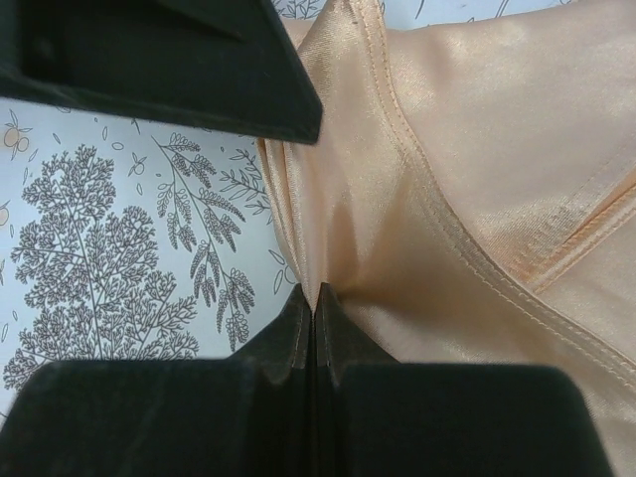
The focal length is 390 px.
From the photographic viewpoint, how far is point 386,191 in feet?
0.499

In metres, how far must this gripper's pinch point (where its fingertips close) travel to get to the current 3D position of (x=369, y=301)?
0.021

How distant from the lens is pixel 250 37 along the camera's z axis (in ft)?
0.316

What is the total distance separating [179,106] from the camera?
3.59 inches

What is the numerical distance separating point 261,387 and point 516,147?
143 millimetres

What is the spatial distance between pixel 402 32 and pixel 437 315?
0.397 ft

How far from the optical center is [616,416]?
0.404 ft

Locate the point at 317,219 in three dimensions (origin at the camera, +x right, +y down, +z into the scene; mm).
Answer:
(0, -9, 149)

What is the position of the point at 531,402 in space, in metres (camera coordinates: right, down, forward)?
(0.018, 0.013, 0.032)

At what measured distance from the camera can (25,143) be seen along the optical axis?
0.216m

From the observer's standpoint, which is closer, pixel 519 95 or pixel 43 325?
pixel 519 95

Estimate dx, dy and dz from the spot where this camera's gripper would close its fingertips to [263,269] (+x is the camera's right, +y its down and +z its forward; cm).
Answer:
(-2.2, -0.8, 1.6)

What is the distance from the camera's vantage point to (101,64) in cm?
7.8

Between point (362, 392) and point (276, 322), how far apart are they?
0.235 ft

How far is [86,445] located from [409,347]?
0.129 metres

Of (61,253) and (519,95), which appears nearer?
(519,95)

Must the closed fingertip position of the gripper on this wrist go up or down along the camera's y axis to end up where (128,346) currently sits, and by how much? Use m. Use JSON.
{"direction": "down", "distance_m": 0.028}

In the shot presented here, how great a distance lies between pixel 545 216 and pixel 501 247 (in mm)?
19

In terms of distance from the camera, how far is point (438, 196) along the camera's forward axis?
0.144m

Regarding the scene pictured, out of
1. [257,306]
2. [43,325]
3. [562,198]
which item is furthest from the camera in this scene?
[43,325]

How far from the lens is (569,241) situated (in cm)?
13.6

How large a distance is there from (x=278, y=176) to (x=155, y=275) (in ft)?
0.243

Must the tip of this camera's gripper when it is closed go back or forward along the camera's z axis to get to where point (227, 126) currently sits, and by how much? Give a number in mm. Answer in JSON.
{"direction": "back", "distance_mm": 49}

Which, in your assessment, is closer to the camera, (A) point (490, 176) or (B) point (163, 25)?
(B) point (163, 25)

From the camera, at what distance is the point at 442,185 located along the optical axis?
149mm

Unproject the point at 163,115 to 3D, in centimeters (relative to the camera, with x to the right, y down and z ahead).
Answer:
(-3.6, -2.9, 8.9)

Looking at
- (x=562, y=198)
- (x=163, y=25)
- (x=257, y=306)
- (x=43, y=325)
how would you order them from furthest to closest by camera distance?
(x=43, y=325)
(x=257, y=306)
(x=562, y=198)
(x=163, y=25)
